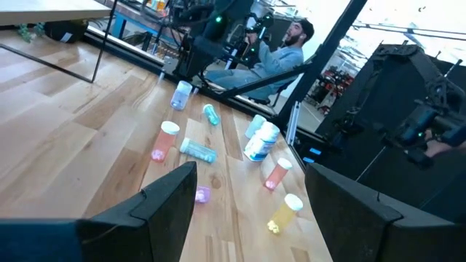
From the camera's view, can you rule out the white cap near (170, 127) being to the left of the white bottle near (259, 145)? Answer: No
If the arm was aimed at the white cap near (170, 127) but stopped at the white bottle near (259, 145), on which side of its target did it miss, left or right? Answer: Right
For a time-of-flight sensor at the lens, would the white cap near (170, 127) or the white bottle near (259, 145) return its echo earlier? Answer the white bottle near (259, 145) or the white cap near (170, 127). Answer: The white cap
